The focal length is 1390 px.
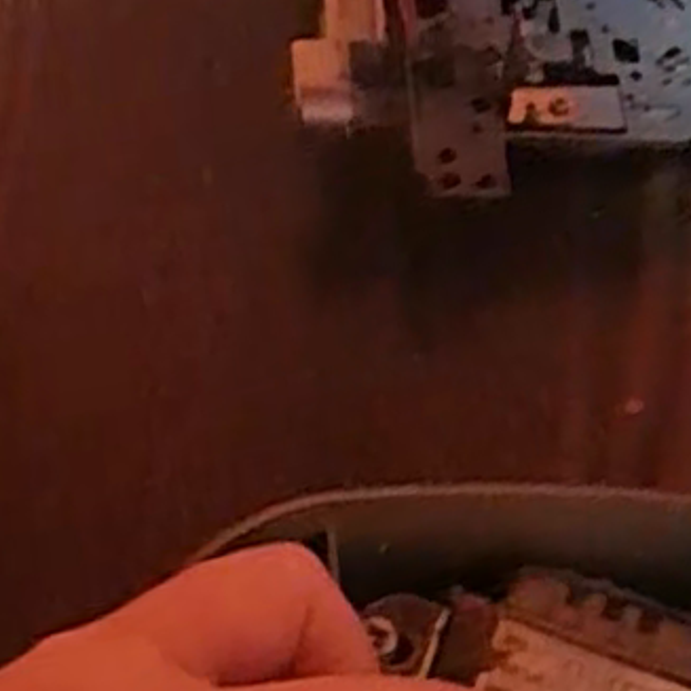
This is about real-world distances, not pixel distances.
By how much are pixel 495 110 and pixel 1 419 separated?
0.347 feet

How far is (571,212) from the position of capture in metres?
0.27

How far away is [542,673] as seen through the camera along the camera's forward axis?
0.604 feet

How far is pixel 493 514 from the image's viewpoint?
0.19 metres

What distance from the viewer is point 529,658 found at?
0.605 feet

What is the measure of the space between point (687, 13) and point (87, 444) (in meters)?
0.14

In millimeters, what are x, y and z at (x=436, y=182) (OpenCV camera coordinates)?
(16, -28, 241)

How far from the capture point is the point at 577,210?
0.879 ft

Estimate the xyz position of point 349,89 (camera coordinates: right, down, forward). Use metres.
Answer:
(0.001, -0.045, 0.245)

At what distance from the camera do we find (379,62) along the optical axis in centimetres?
24.8

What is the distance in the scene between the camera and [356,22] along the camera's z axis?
9.73 inches

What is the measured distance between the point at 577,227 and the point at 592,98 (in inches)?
1.05

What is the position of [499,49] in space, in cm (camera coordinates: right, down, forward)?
(2.8, -5.4, 25.3)

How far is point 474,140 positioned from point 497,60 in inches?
0.70

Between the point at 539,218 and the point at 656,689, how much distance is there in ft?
0.36

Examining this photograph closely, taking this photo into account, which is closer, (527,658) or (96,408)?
(527,658)

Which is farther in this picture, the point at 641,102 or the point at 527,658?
the point at 641,102

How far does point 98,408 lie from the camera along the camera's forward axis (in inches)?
10.17

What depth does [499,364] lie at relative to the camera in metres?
0.26

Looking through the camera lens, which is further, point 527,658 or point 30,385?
point 30,385

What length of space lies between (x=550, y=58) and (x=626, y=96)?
1.6 cm
